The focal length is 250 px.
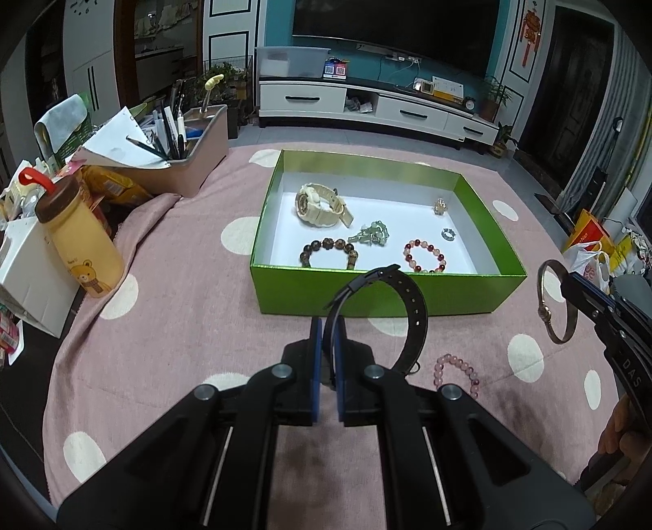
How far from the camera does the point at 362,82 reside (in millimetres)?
1504

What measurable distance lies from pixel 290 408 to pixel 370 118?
76.18 inches

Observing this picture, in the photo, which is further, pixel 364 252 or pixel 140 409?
pixel 364 252

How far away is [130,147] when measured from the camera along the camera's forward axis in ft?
0.744

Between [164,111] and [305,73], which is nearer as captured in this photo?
[164,111]

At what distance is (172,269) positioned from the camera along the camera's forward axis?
25.5 centimetres

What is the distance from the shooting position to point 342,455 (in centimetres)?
15.5

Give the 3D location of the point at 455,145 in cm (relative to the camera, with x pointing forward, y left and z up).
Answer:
(182.1, -113.8, 98.6)

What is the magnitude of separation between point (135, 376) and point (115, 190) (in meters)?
0.251

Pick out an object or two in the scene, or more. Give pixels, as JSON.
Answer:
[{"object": "pink bead bracelet", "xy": [456, 369]}, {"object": "red bead bracelet", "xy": [424, 254]}, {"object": "yellow bear bottle", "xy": [79, 244]}, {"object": "white carton", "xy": [24, 277]}, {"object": "brown bead bracelet", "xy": [327, 245]}, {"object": "cream watch", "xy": [320, 201]}]

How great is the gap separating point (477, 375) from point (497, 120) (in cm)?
272.8

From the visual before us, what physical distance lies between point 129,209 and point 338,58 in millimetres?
1945

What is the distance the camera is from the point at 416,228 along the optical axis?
34.3 centimetres

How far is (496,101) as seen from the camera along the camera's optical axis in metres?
1.600

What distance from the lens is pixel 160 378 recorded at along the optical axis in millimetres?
174

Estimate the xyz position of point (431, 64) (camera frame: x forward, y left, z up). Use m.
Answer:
(1.487, -0.883, 1.621)

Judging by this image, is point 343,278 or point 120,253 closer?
point 343,278

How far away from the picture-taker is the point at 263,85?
53.72 inches
